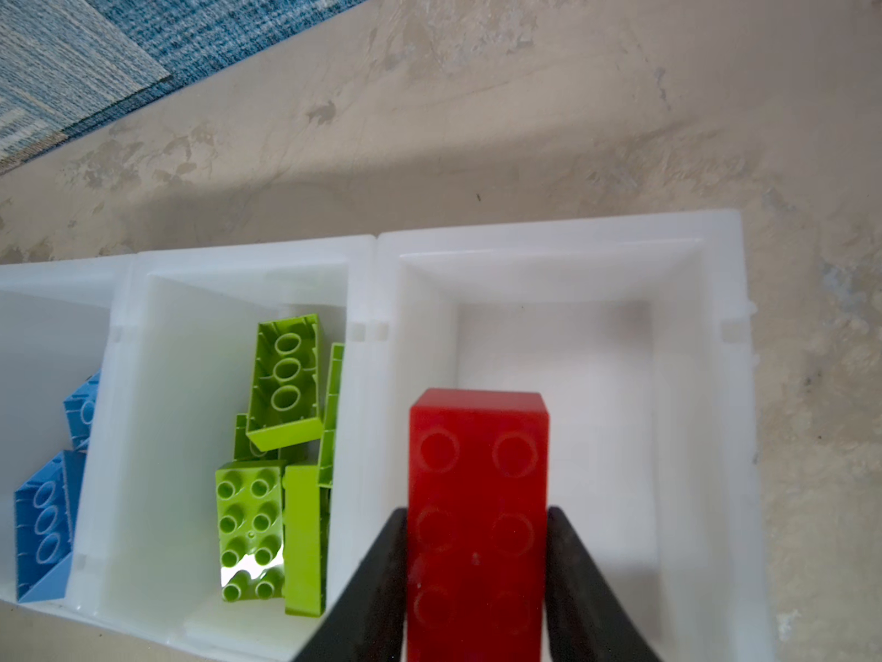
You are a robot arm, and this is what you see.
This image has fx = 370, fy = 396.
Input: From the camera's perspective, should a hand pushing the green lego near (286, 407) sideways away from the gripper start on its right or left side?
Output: Right.
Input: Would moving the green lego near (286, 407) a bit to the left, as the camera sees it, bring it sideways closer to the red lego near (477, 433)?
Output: No.
